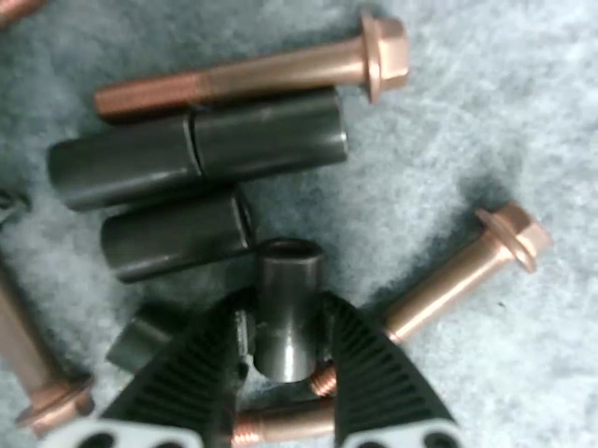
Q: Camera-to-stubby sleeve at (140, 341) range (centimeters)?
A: 10.8
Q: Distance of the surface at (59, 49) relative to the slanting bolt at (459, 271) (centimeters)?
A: 11.1
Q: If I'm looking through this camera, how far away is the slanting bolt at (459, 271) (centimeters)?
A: 10.5
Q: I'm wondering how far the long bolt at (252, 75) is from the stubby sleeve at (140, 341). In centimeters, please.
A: 7.2
